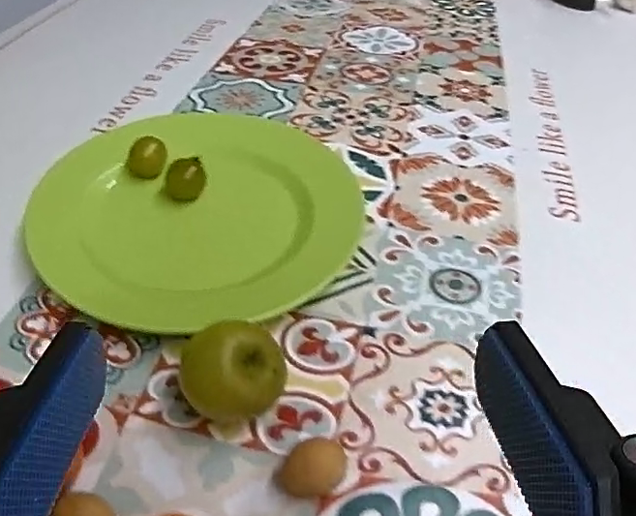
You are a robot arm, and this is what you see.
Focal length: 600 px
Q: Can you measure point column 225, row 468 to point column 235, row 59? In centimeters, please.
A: Close to 43.2 centimeters.
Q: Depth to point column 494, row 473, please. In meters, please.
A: I'd estimate 0.268 meters.
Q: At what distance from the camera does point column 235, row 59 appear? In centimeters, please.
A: Point column 235, row 59 sits about 57.5 centimeters away.
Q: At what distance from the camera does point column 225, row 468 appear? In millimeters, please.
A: That's 264 millimeters.
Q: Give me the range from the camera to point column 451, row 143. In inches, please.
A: Around 18.9 inches.
